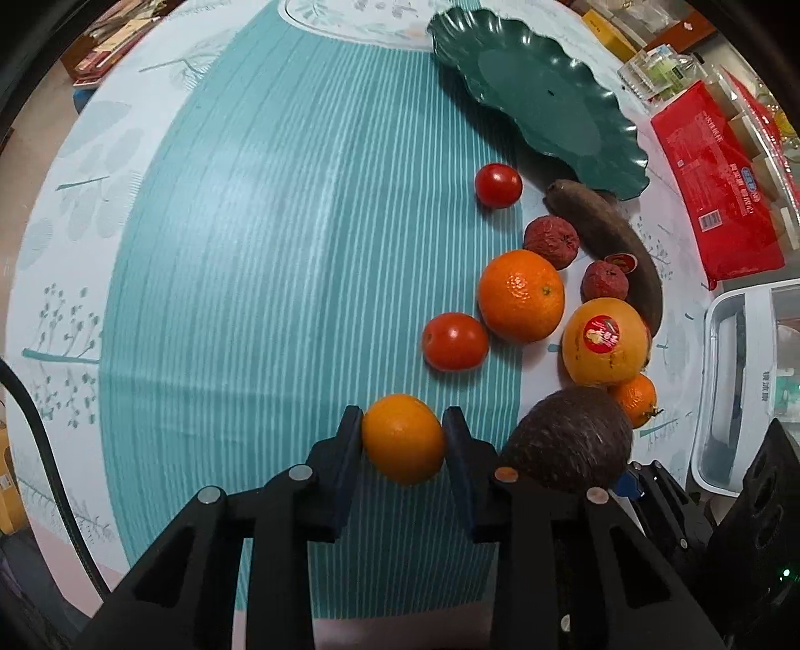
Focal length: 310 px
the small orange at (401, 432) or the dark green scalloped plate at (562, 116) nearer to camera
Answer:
The small orange.
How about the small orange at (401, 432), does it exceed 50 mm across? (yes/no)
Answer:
No.
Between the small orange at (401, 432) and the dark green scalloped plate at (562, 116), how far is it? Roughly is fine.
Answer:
285 mm.
